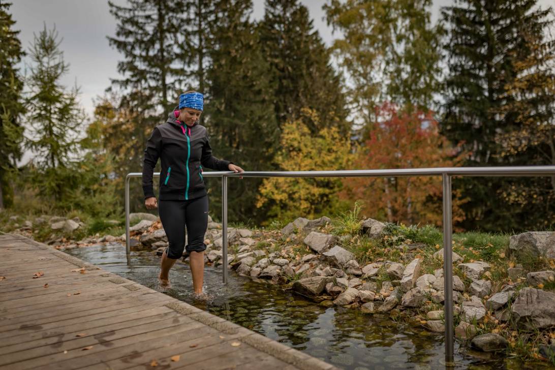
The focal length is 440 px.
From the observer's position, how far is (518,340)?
3094 millimetres

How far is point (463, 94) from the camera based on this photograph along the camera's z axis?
66.9 ft

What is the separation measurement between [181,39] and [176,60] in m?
1.05

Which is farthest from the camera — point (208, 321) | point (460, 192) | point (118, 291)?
point (460, 192)

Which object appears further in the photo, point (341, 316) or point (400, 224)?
point (400, 224)

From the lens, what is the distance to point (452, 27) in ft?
70.4

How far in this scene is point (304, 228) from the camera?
252 inches

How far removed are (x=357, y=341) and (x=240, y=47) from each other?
1890cm

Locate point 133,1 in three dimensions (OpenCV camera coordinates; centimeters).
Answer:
(-670, -855, 2058)

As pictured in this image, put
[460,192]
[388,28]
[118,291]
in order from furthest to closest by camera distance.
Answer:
[388,28]
[460,192]
[118,291]

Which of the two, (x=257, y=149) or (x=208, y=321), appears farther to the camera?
(x=257, y=149)

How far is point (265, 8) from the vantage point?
23.8 meters

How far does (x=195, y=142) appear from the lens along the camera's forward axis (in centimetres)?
396

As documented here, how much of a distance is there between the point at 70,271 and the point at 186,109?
74.8 inches

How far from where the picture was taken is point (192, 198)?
13.1 feet

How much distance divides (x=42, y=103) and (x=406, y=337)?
41.2 feet

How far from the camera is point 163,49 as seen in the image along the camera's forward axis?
811 inches

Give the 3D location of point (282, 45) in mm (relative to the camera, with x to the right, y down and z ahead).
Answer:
(256, -7381, 23406)

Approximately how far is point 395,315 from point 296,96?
19652mm

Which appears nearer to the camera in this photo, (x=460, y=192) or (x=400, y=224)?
(x=400, y=224)

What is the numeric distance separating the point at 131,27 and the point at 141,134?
5048 mm

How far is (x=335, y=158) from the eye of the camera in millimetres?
18672

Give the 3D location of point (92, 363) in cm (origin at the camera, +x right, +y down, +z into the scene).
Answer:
(-86, 83, 205)
